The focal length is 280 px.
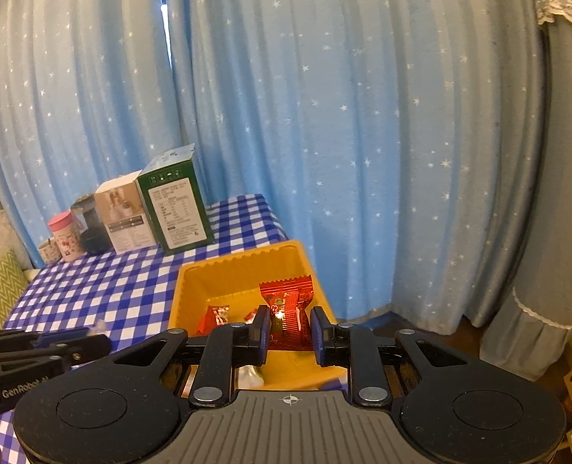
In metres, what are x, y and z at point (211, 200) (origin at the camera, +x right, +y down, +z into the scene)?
(-0.239, -0.100, 0.882)

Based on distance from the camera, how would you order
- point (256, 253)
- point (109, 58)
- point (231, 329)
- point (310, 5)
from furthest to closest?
point (109, 58) > point (310, 5) > point (256, 253) > point (231, 329)

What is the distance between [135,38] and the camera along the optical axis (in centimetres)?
59.0

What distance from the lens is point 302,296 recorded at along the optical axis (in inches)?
5.76

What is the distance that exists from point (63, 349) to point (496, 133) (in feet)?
3.39

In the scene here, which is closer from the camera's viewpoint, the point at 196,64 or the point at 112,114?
the point at 196,64

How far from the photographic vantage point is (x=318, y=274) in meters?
1.09

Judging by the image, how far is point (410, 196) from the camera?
2.931 ft

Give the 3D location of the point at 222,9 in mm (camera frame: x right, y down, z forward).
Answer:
(-190, -669, 637)

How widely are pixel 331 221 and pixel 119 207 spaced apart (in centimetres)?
67.1

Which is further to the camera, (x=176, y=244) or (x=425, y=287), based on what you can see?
(x=425, y=287)

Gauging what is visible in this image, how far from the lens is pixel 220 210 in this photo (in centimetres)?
81.0

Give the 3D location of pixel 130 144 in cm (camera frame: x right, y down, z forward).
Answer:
(-54.9, -31.6, 86.5)

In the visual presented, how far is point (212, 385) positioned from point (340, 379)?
0.29 m

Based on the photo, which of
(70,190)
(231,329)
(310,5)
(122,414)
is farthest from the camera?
(70,190)

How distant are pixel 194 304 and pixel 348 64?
740 mm

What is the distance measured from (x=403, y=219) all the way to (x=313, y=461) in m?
1.02

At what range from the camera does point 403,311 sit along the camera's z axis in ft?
3.89

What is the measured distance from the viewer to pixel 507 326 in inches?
31.59

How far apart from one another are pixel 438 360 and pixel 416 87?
85.0 centimetres

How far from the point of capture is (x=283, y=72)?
71.9 cm

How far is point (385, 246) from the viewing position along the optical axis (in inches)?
41.14

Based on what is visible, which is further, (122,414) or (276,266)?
(276,266)
